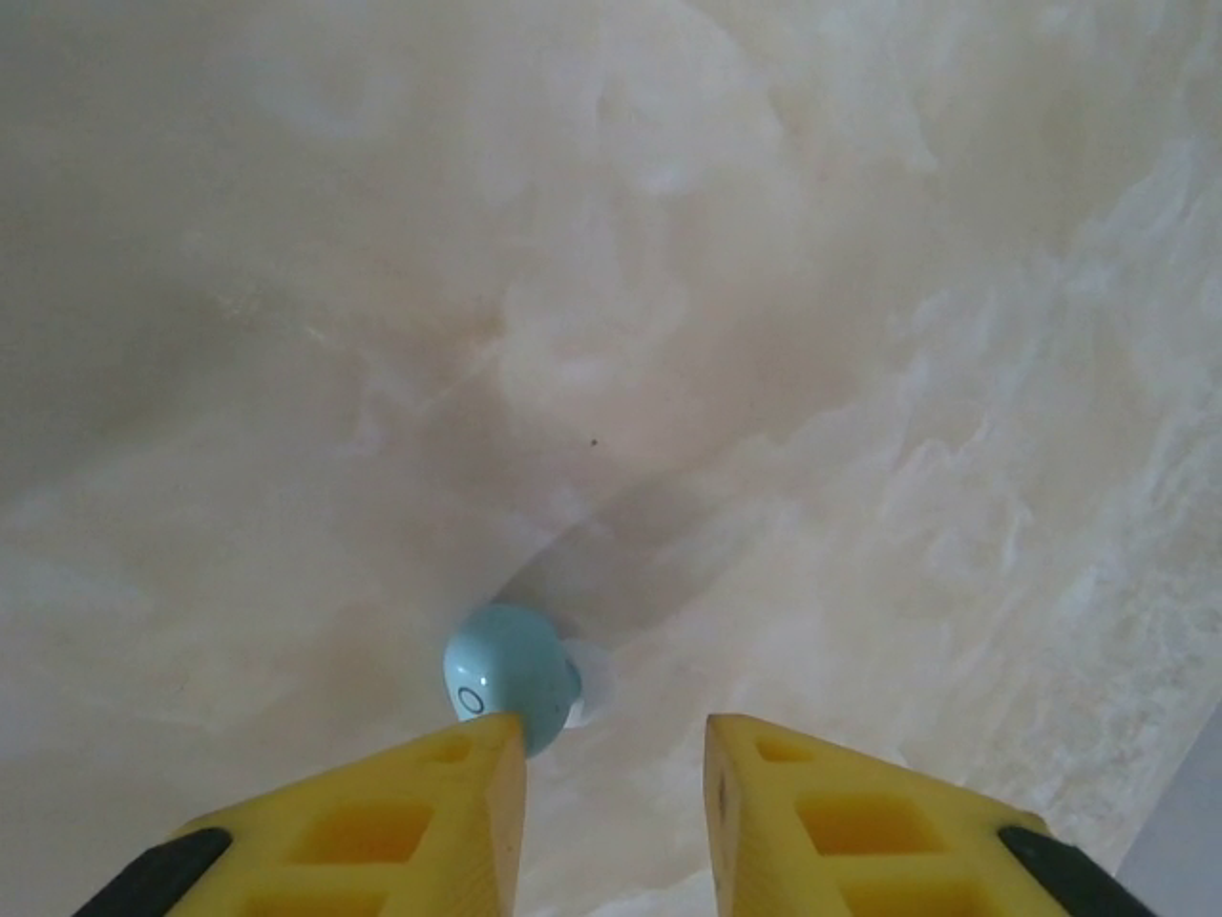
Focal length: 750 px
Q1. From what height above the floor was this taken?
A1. The camera is at 8.4 cm.

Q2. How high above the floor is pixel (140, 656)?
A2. It's 0.0 cm up.

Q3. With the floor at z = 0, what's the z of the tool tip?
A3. The tips are 2.2 cm up.

